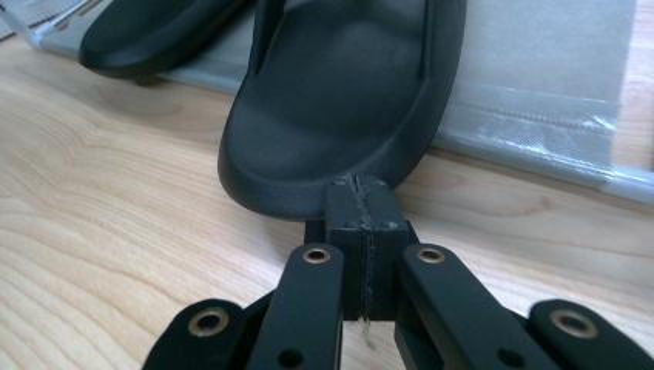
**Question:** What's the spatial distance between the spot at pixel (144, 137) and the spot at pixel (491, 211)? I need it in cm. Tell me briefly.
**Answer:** From the spot at pixel (144, 137) to the spot at pixel (491, 211) it is 20 cm.

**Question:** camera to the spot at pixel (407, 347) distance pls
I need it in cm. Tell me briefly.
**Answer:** The camera is separated from the spot at pixel (407, 347) by 7 cm.

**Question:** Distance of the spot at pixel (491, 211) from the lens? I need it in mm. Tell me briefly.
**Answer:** The estimated depth of the spot at pixel (491, 211) from the camera is 137 mm.

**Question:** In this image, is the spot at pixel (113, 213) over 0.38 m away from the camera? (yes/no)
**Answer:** No

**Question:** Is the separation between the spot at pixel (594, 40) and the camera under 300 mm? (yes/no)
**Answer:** Yes

